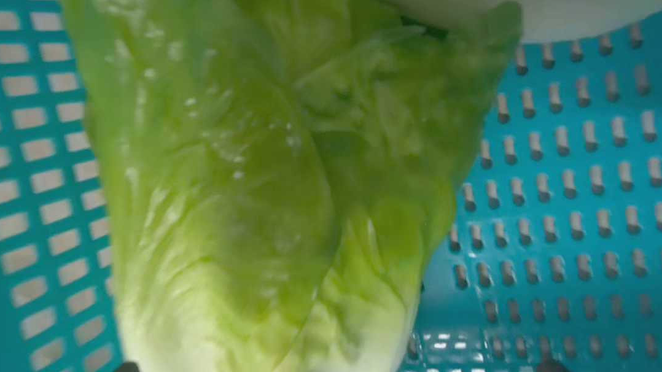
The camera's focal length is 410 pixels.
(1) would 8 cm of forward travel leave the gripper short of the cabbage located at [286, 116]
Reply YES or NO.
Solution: NO
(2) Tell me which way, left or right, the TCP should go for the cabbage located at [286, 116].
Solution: Left
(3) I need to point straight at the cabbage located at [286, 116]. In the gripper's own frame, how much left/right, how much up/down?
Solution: Left: 1.5 cm / up: 4.5 cm
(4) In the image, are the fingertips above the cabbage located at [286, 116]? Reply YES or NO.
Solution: NO
